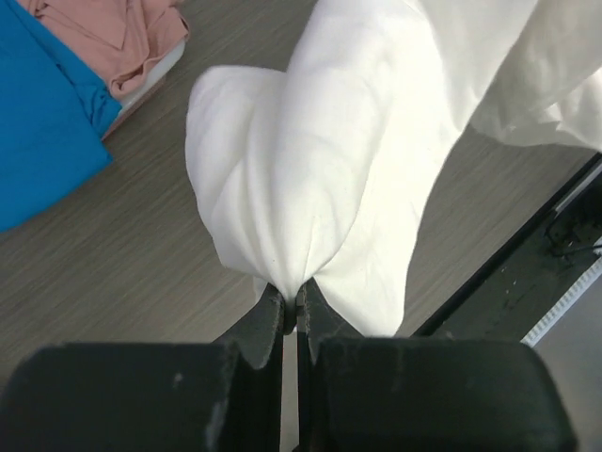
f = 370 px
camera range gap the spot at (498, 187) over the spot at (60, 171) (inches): 9
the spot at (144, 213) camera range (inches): 19
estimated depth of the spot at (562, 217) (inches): 23
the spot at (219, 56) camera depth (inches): 20
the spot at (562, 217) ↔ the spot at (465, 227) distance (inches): 6
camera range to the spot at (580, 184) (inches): 23
